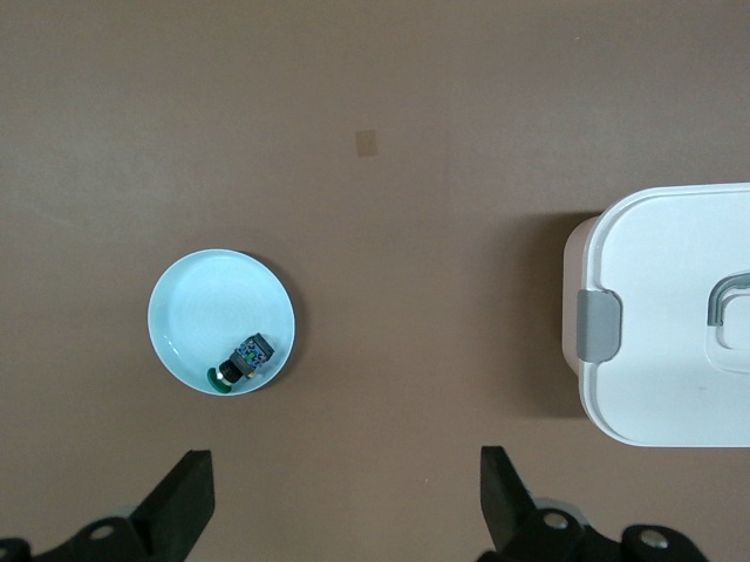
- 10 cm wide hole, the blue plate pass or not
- no
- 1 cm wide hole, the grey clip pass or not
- no
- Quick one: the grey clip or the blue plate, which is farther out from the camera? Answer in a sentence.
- The blue plate is farther.
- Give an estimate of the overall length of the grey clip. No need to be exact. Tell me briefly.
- 7 cm.
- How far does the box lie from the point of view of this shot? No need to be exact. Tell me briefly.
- About 39 cm.
